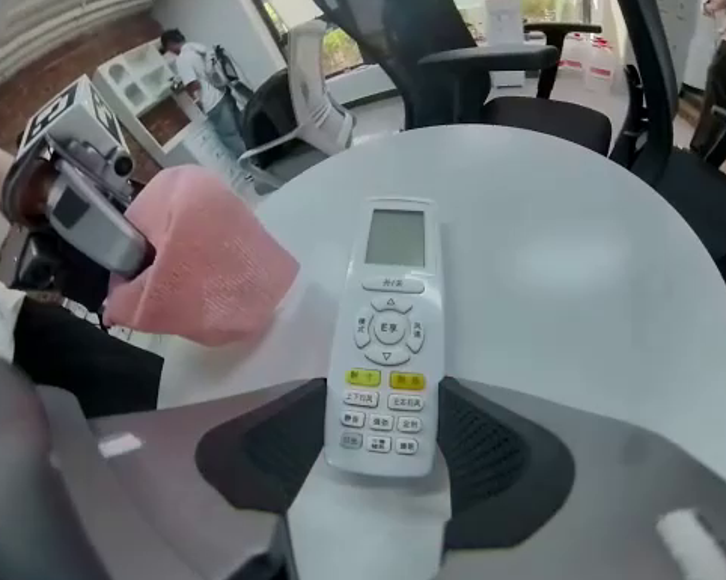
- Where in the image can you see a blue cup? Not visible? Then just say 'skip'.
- skip
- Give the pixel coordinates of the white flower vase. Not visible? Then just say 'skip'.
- skip
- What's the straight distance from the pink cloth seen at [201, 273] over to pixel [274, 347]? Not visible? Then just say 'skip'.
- around 8 centimetres
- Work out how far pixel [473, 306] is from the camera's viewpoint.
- around 12 centimetres
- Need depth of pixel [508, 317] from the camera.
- around 11 centimetres
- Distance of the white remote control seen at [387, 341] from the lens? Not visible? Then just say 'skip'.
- around 10 centimetres
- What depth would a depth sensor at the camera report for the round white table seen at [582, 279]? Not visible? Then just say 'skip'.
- around 10 centimetres
